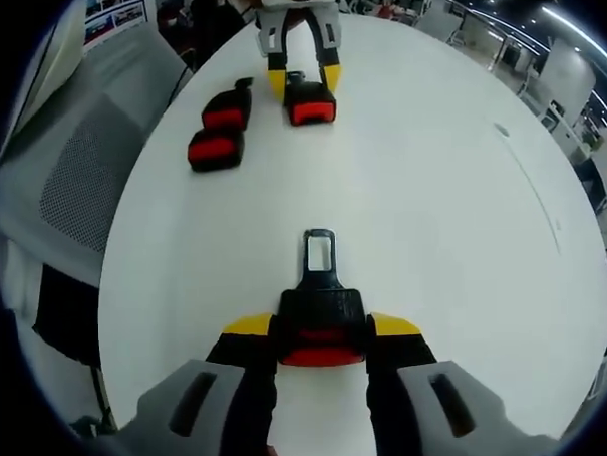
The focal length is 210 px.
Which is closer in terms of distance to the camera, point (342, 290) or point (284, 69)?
point (342, 290)

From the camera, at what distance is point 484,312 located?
12.4cm

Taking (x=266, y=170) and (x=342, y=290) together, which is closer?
(x=342, y=290)

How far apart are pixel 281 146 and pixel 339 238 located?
11.4 centimetres

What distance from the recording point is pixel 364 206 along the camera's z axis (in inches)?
6.73

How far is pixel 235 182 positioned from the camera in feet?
0.595

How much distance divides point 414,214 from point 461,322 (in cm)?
10.3

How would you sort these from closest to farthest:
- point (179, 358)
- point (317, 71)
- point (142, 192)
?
point (179, 358) → point (142, 192) → point (317, 71)

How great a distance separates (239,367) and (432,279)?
0.147 meters

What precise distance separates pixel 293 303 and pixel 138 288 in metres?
0.130

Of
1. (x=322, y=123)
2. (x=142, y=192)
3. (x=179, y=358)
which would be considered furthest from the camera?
(x=322, y=123)

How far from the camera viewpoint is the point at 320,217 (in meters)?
0.165

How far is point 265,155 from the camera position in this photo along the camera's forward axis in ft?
0.649

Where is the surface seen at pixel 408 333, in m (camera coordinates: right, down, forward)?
(0.046, 0.047, 0.078)

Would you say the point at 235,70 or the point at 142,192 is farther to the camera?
the point at 235,70

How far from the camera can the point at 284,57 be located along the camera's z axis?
0.595ft

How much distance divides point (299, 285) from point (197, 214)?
105mm

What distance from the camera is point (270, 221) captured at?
0.163m

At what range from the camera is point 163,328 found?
0.119 m

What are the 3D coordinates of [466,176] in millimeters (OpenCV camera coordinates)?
(196, -63, 198)

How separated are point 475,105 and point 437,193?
0.347m

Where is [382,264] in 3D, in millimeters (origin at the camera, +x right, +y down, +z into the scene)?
(58, 27, 147)

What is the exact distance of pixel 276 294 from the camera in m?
0.136
